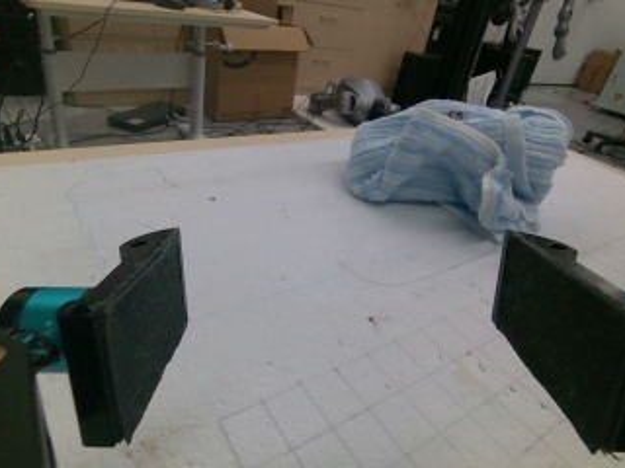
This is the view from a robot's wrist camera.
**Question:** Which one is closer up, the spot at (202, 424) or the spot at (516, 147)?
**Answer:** The spot at (202, 424)

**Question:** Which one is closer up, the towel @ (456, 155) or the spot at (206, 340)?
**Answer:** The spot at (206, 340)

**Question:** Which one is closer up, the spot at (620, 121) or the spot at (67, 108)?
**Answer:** The spot at (67, 108)

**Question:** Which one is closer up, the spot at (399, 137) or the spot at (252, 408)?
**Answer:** The spot at (252, 408)

